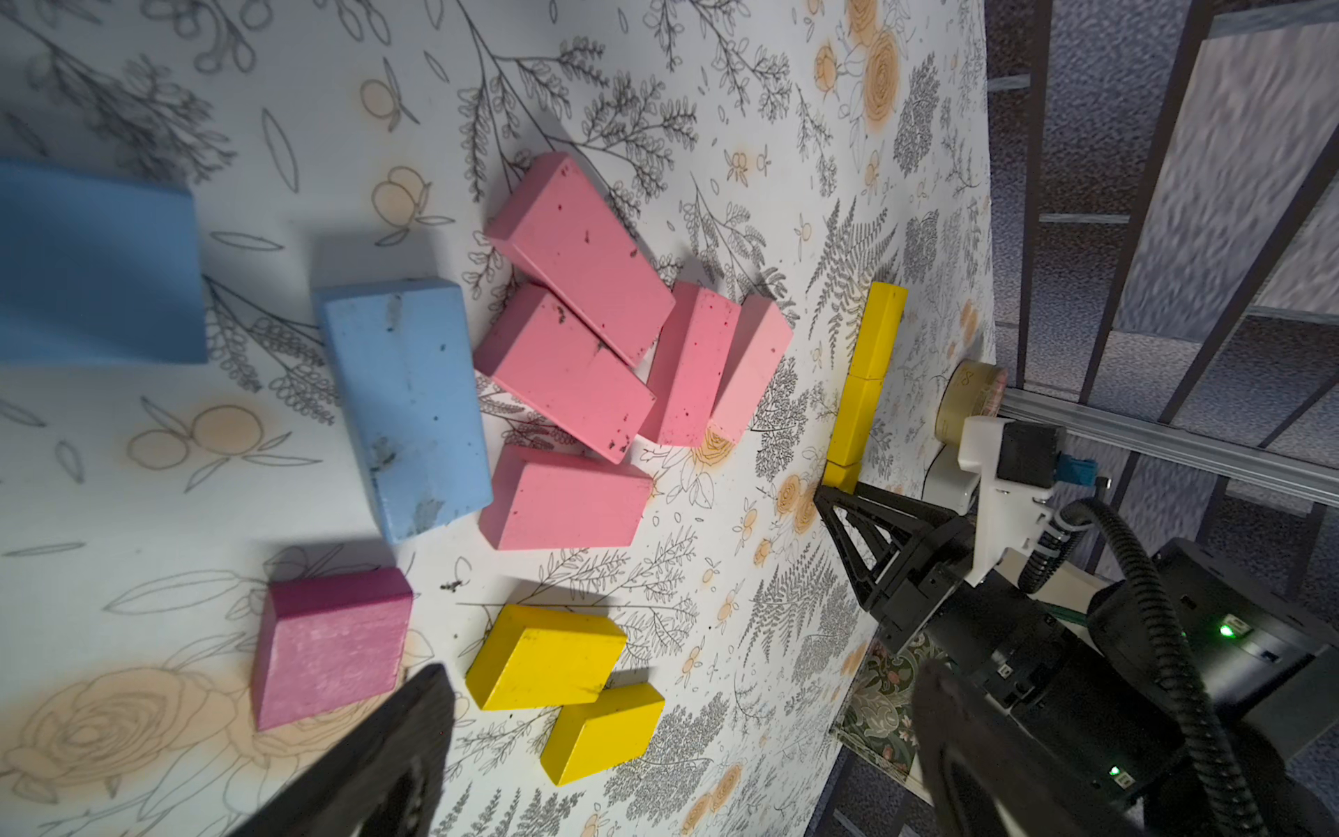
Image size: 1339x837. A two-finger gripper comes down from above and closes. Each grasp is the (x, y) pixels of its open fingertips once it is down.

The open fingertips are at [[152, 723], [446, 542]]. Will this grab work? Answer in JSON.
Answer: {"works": true}

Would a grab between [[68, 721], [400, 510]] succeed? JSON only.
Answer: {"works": false, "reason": "slips"}

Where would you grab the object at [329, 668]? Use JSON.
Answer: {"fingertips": [[192, 658], [431, 609]]}

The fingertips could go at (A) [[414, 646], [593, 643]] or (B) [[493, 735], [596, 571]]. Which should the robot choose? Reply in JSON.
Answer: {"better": "B", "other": "finger_hits_object"}

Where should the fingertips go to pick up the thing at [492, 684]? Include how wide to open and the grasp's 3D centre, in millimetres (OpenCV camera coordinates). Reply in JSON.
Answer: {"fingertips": [[517, 715], [582, 587]], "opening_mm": 53, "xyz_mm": [-51, 90, 192]}

